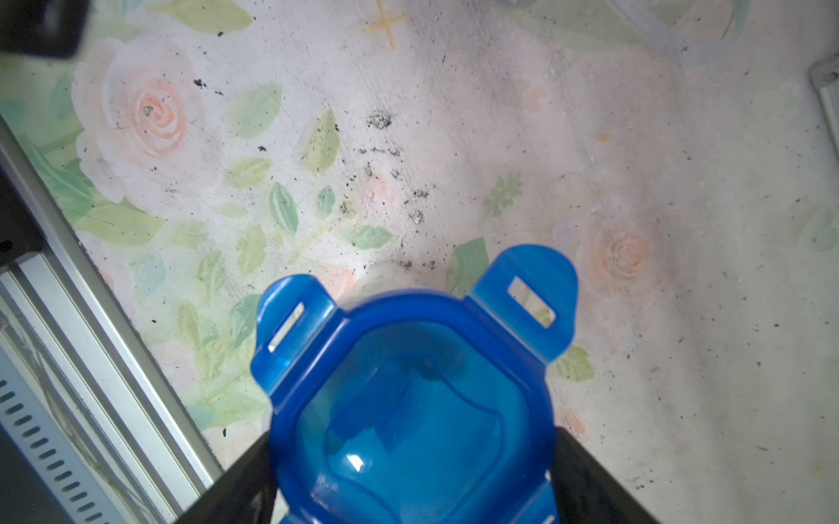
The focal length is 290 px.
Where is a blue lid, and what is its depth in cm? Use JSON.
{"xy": [403, 384], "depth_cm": 8.5}
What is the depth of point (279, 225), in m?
0.23
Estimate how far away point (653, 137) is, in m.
0.22
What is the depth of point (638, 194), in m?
0.23
